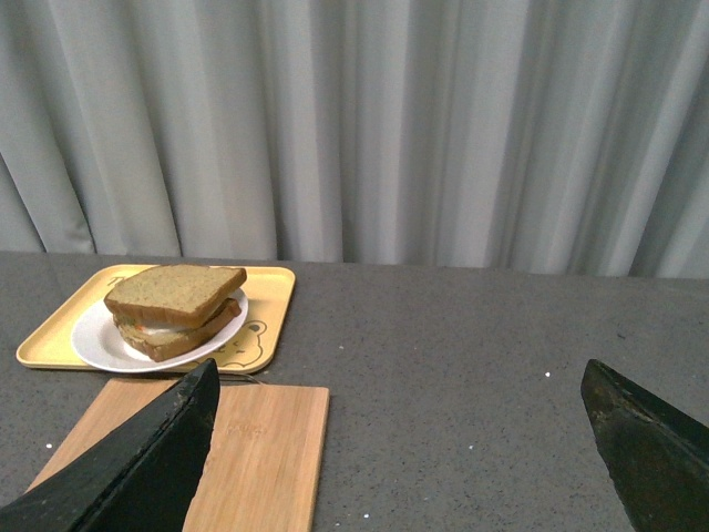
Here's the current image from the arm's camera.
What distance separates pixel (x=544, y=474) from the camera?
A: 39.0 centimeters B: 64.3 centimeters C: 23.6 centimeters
A: 39.0 centimeters
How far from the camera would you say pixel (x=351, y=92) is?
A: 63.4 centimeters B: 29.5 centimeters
A: 63.4 centimeters
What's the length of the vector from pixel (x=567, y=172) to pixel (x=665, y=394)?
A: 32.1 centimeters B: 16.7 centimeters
A: 32.1 centimeters
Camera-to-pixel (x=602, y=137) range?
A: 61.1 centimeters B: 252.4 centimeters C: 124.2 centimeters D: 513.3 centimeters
A: 61.1 centimeters
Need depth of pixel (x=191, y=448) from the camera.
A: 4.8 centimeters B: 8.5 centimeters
B: 8.5 centimeters
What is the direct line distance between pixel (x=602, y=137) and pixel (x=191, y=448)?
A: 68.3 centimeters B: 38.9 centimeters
A: 68.3 centimeters
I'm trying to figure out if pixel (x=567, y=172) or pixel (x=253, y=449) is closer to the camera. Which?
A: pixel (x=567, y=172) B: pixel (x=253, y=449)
B: pixel (x=253, y=449)
